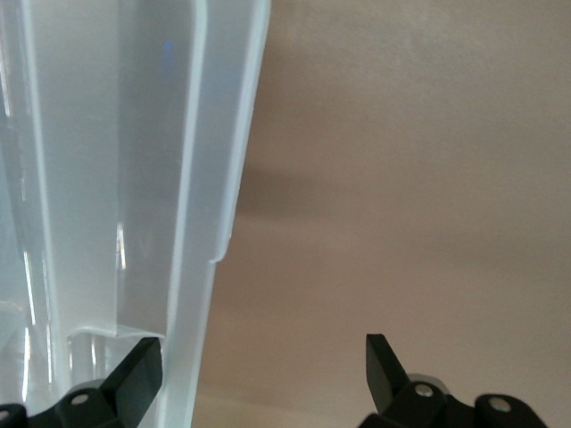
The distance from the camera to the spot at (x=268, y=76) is 0.257 metres.
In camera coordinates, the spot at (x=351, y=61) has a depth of 0.250 metres.
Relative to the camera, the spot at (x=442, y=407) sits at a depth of 0.098 metres.
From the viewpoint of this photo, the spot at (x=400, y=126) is 0.267 metres away.
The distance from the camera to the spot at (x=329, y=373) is 0.384 metres.
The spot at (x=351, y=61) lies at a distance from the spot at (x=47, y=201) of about 0.270 metres.
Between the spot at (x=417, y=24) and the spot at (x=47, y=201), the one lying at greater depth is the spot at (x=47, y=201).
